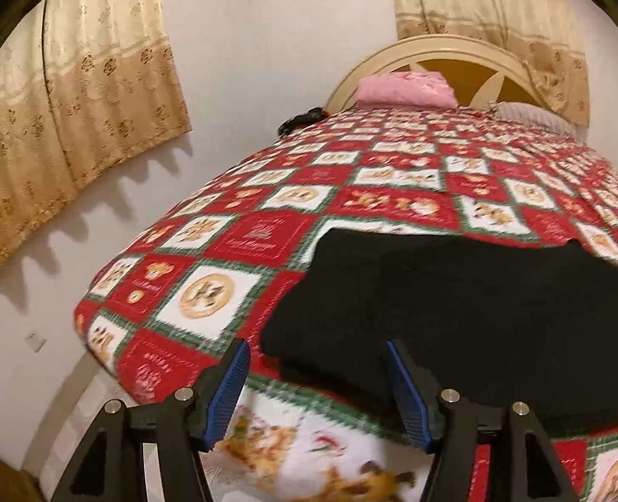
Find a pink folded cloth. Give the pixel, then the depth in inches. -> (406, 89), 44 inches
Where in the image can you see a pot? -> There isn't a pot in this view.
